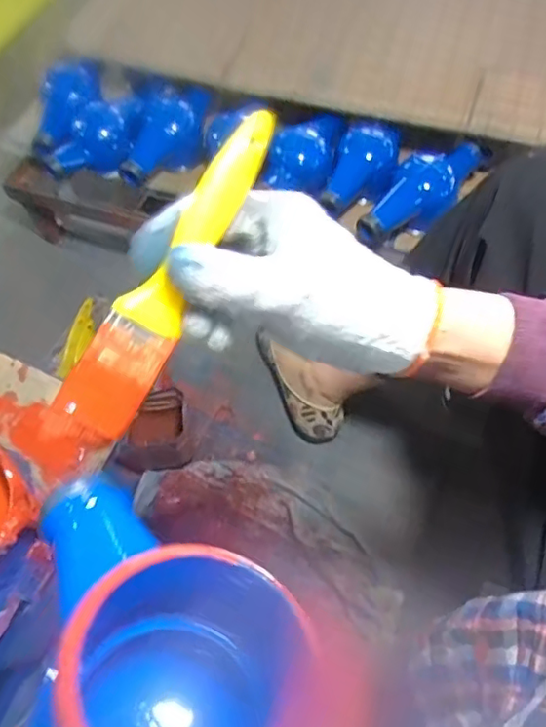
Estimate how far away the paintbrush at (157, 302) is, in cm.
26.8
